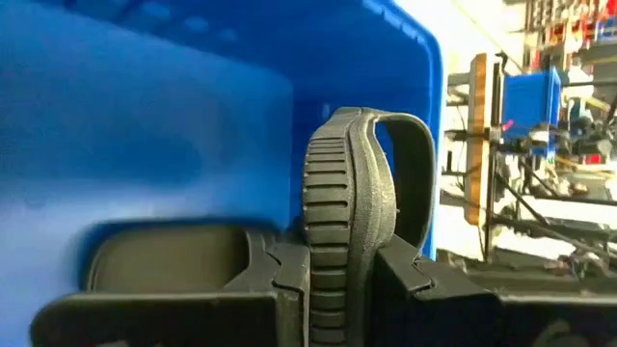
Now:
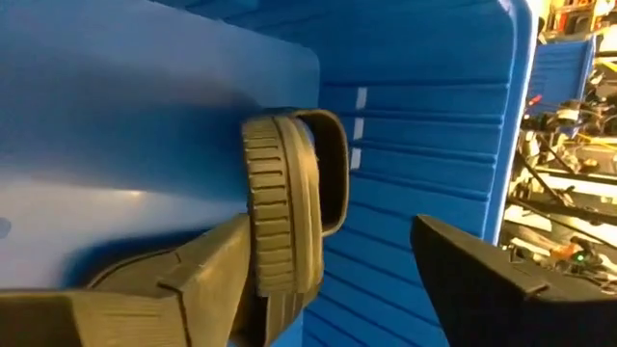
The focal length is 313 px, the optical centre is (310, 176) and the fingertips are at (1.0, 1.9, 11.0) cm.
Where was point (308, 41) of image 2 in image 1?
[277, 66]
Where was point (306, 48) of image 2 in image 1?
[278, 72]
